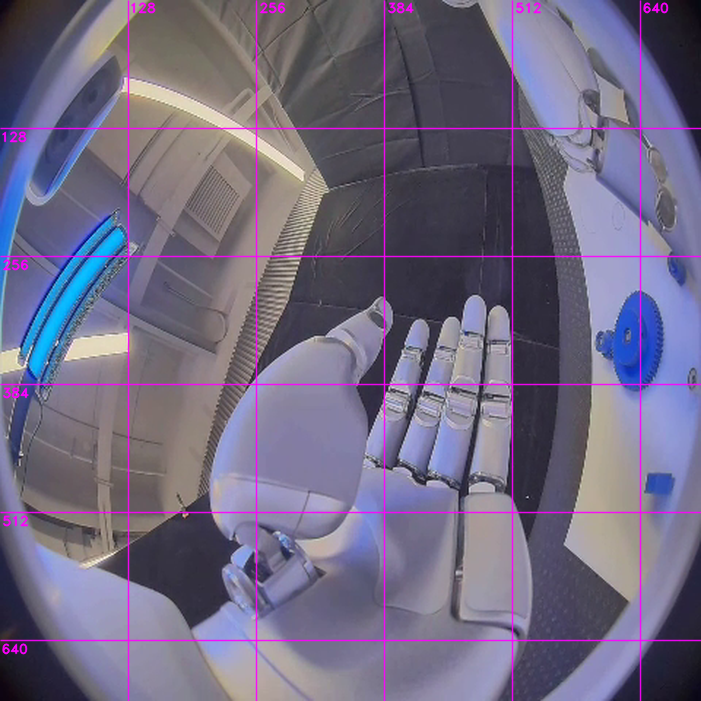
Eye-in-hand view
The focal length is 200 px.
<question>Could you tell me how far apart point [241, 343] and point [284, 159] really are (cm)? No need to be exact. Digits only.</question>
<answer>128</answer>
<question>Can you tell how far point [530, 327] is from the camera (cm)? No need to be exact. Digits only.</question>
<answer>50</answer>
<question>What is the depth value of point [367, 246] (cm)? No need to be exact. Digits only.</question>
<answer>88</answer>
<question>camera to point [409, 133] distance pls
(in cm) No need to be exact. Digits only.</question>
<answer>76</answer>
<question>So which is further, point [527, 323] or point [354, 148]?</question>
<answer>point [354, 148]</answer>
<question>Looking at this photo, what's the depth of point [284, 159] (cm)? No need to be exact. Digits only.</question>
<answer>127</answer>
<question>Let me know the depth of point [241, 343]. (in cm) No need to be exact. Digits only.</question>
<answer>153</answer>
